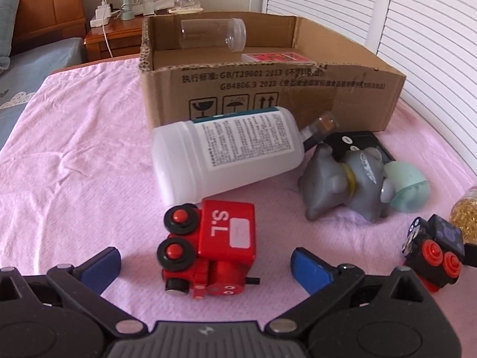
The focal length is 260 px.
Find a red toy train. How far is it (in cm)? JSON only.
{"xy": [208, 253], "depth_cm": 12.5}
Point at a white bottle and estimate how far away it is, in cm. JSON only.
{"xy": [202, 159], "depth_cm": 12.6}
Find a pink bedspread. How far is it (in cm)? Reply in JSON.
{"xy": [69, 188], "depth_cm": 18.7}
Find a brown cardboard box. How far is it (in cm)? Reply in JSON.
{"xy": [184, 84], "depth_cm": 16.2}
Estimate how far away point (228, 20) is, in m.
0.321
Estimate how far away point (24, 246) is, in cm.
15.1
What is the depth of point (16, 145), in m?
0.229
